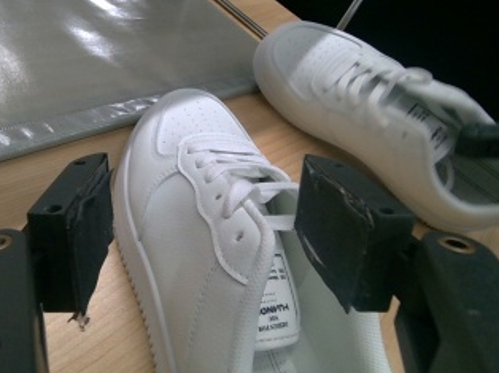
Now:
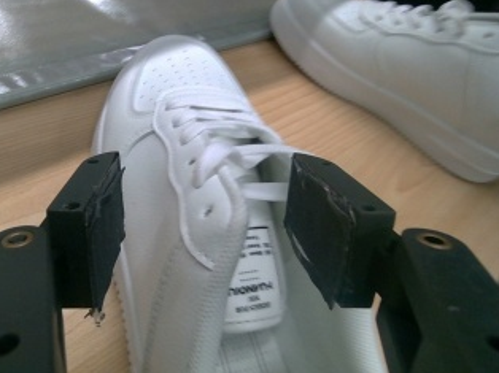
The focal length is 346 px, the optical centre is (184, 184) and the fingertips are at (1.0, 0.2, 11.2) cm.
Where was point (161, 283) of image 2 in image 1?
[198, 301]
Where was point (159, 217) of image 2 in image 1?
[192, 245]
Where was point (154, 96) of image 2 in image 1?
[176, 141]
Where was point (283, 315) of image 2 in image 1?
[299, 334]
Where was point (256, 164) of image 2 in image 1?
[269, 199]
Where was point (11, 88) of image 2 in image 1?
[42, 133]
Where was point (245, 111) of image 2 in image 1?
[255, 154]
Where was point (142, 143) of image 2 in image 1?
[168, 182]
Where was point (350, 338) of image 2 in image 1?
[362, 349]
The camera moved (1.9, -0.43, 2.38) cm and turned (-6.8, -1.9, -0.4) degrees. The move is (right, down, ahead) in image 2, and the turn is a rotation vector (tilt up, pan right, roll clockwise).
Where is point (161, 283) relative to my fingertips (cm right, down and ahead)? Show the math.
Same point in image 1: (198, 301)
Lens distortion: small
Without the rotation = (198, 301) rotated by (6.8, 1.9, 0.4) degrees = (208, 257)
Disparity in x = 208 − 161 = 47 px
Pixels from centre = 208 − 184 = 24 px
Depth = (focal length × move right − pixels from centre × move ahead) ÷ disparity = (346 × 1.9 − 24 × 2.38) ÷ 47 = (657.4 − 57.12) ÷ 47 = 600.28 ÷ 47 = 12.8 cm
Right of the camera = (x − centre x) × depth ÷ focal length = (161 − 184) × 12.8 ÷ 346 = -0.9 cm
Down from the camera = (y − centre y) × depth ÷ focal length = (283 − 184) × 12.8 ÷ 346 = 3.7 cm
From the fingertips = (right, down, depth) − fingertips = (-0.9, 3.7, 12.8) − (1.0, 0.2, 11.2) = (-1.9, 3.5, 1.6) cm
Is that point where the fingertips would close? no
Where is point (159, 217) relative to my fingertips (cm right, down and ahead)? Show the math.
Same point in image 1: (192, 245)
Lens distortion: small
Without the rotation = (192, 245) rotated by (6.8, 1.9, 0.4) degrees = (203, 203)
Disparity in x = 203 − 159 = 44 px
Pixels from centre = 203 − 184 = 19 px
Depth = (focal length × move right − pixels from centre × move ahead) ÷ disparity = (346 × 1.9 − 19 × 2.38) ÷ 44 = (657.4 − 45.22) ÷ 44 = 612.18 ÷ 44 = 13.9 cm
Right of the camera = (x − centre x) × depth ÷ focal length = (159 − 184) × 13.9 ÷ 346 = -1.0 cm
Down from the camera = (y − centre y) × depth ÷ focal length = (217 − 184) × 13.9 ÷ 346 = 1.3 cm
From the fingertips = (right, down, depth) − fingertips = (-1.0, 1.3, 13.9) − (1.0, 0.2, 11.2) = (-2.0, 1.1, 2.7) cm
Is that point where the fingertips would close? no
